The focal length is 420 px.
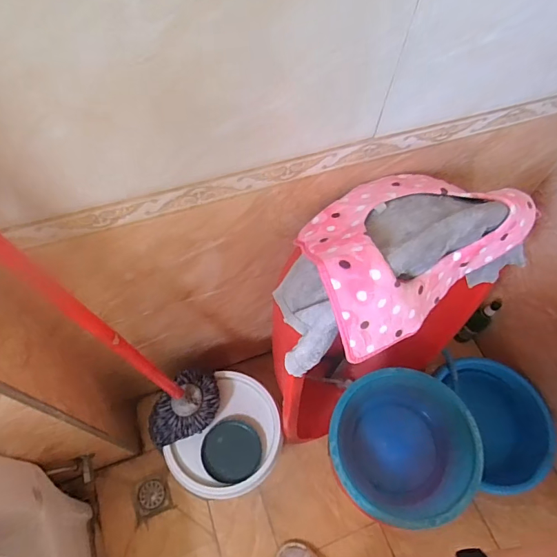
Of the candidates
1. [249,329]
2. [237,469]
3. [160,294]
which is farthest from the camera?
[249,329]

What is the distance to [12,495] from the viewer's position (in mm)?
804

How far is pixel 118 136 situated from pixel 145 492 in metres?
1.147

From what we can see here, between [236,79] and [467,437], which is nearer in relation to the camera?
[236,79]

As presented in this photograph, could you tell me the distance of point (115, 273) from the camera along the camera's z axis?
0.750 metres

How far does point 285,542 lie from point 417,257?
0.995m

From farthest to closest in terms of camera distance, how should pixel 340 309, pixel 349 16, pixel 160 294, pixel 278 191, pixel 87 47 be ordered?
pixel 160 294
pixel 278 191
pixel 340 309
pixel 349 16
pixel 87 47

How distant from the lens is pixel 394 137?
0.717 meters

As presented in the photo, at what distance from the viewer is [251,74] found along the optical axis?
50.1 centimetres

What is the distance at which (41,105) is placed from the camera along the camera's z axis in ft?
1.448

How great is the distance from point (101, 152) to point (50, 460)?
2.680ft

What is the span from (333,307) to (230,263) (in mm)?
352

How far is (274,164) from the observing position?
0.659 meters

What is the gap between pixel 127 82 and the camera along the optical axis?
0.454 meters

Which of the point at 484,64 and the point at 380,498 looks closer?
the point at 484,64

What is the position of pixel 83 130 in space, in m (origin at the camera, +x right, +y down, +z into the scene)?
(-0.226, -0.171, 0.483)

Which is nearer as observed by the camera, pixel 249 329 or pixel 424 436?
pixel 424 436

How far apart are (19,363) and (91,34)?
517 mm

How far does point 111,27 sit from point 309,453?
1.243 meters

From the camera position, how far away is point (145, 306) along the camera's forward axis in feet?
2.897

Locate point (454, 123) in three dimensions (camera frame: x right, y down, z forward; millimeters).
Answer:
(315, -278, 745)

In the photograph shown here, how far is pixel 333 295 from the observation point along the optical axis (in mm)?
607

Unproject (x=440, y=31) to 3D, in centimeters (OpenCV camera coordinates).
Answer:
(21.6, -33.1, 55.8)
